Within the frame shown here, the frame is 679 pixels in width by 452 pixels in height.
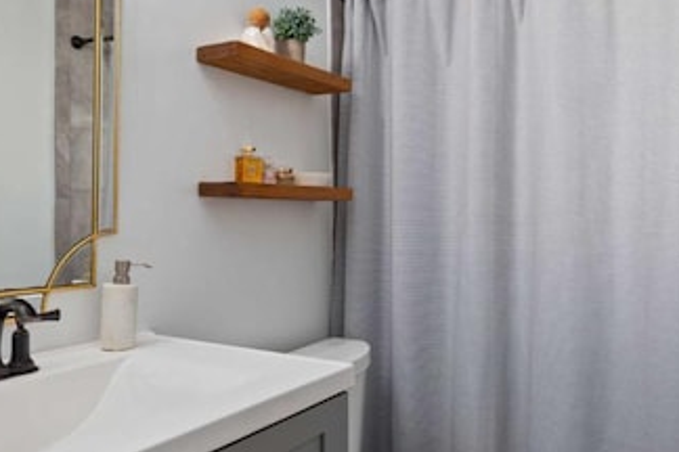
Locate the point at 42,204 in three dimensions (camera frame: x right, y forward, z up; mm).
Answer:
(-598, 1291, 45)

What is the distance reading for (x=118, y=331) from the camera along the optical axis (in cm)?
131

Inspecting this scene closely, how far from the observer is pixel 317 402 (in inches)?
44.6

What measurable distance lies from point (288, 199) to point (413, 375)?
0.70 meters

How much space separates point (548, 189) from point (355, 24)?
0.85 m

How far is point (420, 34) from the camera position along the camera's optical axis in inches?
81.1

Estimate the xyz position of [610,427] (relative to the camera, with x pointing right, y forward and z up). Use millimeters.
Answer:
(754, 1794, -561)

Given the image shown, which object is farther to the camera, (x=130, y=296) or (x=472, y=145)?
(x=472, y=145)

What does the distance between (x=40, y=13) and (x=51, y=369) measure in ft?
2.32

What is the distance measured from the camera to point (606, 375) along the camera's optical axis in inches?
71.2

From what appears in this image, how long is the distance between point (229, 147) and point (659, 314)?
1236 mm

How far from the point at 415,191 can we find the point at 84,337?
110 cm

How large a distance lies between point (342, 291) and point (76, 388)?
111 cm

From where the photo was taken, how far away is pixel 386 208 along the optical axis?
83.5 inches

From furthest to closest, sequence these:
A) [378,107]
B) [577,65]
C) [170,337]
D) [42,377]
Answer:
[378,107] > [577,65] > [170,337] > [42,377]

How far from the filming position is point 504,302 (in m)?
1.97

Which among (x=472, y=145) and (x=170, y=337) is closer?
(x=170, y=337)

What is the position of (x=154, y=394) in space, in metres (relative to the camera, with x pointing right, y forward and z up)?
(-0.33, 1.15, -0.30)

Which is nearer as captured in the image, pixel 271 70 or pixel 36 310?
pixel 36 310

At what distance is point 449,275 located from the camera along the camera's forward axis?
79.2 inches

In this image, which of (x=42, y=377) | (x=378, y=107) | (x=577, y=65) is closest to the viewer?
(x=42, y=377)

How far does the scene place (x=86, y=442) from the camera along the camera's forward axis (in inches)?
31.9

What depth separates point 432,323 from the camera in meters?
2.05
